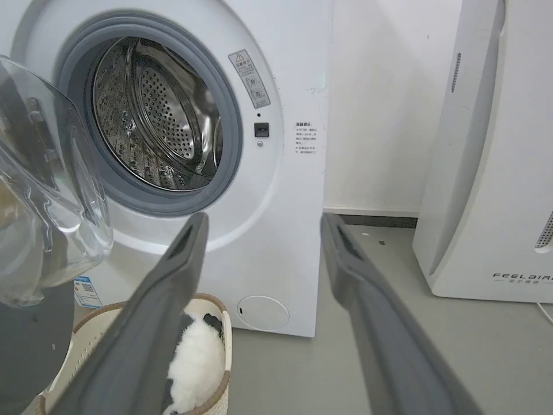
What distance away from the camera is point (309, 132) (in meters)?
0.405

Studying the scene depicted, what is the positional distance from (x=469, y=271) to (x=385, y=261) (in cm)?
23.5

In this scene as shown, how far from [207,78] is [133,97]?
0.545 meters

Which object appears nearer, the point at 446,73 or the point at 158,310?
the point at 158,310

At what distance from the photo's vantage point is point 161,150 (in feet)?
2.860

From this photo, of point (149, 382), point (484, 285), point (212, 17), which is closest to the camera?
point (149, 382)

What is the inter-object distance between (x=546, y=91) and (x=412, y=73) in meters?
0.397

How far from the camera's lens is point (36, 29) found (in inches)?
15.83

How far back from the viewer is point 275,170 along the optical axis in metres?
0.459

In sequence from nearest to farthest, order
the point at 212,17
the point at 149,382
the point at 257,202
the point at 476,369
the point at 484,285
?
1. the point at 149,382
2. the point at 212,17
3. the point at 257,202
4. the point at 476,369
5. the point at 484,285

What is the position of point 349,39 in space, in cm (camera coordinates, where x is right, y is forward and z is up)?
(20.1, 78.7, 46.4)

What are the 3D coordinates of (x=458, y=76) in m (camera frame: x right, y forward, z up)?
(0.374, 0.592, 0.268)

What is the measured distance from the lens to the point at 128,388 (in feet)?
0.176

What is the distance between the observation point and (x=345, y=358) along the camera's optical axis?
2.017ft

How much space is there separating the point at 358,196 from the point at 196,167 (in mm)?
553

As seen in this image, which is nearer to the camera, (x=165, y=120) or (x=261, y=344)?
(x=261, y=344)

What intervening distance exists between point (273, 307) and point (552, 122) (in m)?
0.593

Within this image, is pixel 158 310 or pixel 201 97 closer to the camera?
pixel 158 310

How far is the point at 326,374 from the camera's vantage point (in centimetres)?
58.4

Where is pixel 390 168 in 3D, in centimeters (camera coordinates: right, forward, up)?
(36.7, 93.7, 12.6)

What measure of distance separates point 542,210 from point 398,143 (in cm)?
41.6

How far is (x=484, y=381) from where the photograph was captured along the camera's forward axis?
0.557 meters

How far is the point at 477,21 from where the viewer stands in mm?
507
